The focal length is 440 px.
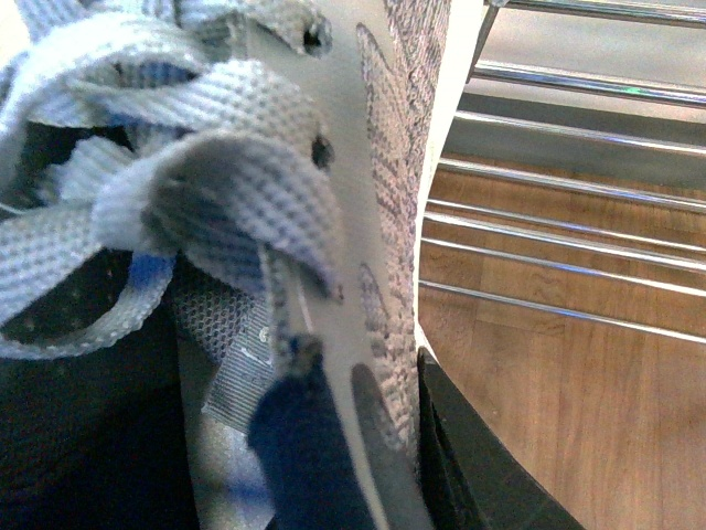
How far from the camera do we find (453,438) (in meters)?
0.070

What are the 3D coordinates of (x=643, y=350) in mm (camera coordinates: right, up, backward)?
(377, -102, -564)

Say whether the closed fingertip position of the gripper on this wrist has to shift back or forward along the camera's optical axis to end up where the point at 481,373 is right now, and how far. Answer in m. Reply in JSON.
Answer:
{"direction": "forward", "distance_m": 0.477}

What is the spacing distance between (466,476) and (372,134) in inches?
2.17

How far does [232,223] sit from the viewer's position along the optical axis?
0.199ft

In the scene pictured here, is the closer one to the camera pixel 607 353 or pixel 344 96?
pixel 344 96

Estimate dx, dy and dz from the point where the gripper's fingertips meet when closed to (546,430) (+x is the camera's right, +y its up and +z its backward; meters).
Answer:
(0.233, -0.177, -0.444)

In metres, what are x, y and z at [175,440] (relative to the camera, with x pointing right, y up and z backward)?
(-0.034, -0.032, -0.084)

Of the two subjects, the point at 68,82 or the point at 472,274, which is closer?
the point at 68,82

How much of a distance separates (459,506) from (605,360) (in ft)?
1.968

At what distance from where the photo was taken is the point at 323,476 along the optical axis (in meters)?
0.058

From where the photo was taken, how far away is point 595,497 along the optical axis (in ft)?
1.682

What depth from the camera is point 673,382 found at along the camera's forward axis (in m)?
0.545

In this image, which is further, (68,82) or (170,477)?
(170,477)

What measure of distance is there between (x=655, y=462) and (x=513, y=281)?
0.267 metres

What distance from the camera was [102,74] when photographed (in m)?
0.061

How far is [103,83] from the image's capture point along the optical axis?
0.061m

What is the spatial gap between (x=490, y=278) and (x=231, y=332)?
55.7cm

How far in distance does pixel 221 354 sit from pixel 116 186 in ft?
0.139

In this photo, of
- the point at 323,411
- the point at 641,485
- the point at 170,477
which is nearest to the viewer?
the point at 323,411

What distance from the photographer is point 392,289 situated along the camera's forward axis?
0.077m

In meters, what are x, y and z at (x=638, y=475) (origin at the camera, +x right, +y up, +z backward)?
(0.337, -0.240, -0.514)

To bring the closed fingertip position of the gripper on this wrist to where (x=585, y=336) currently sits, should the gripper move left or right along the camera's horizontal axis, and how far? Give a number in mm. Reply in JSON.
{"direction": "right", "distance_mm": 300}

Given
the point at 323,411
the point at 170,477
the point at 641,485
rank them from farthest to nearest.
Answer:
the point at 641,485 > the point at 170,477 > the point at 323,411

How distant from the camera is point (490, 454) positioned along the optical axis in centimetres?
6.8

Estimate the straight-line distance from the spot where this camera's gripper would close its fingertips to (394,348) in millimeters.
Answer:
27

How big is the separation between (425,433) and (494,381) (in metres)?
0.542
